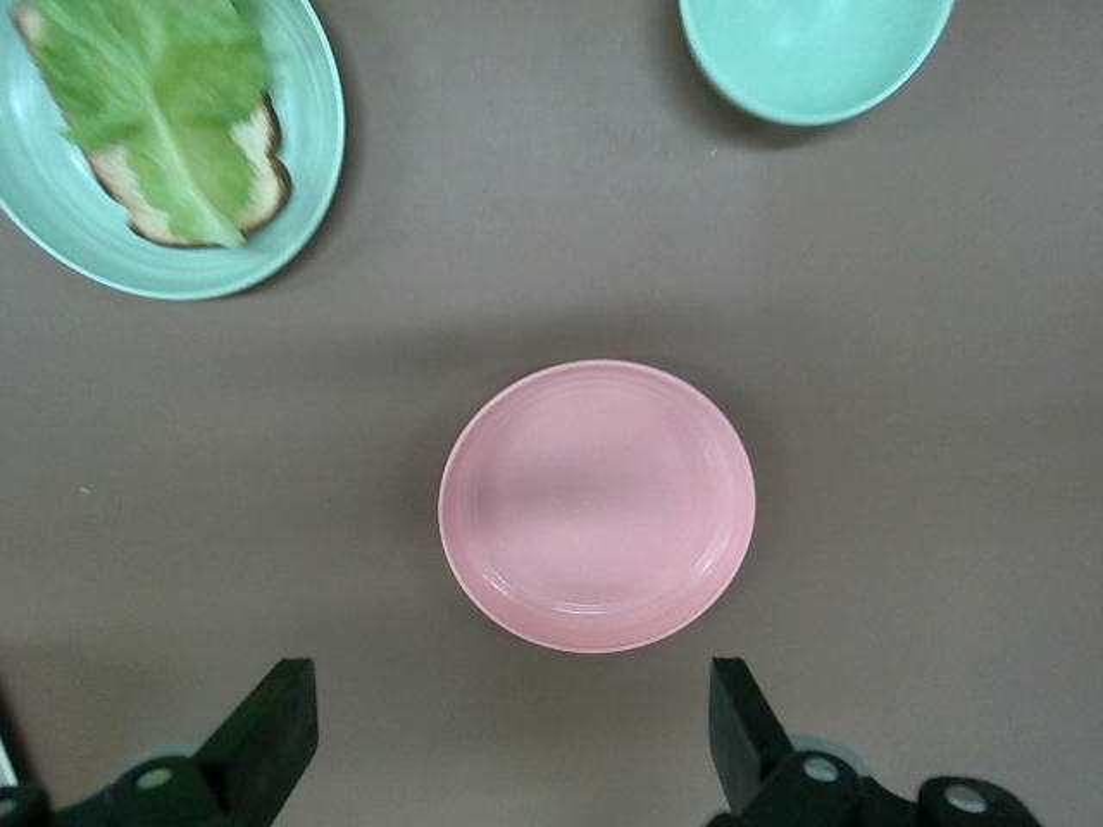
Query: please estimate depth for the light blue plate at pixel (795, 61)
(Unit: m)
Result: Roughly 0.360m
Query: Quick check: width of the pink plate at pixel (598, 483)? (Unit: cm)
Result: Roughly 19.7cm
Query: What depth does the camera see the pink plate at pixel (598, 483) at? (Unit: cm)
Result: Roughly 43.3cm
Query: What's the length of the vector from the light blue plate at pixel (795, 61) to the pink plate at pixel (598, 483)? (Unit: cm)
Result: Roughly 26.8cm
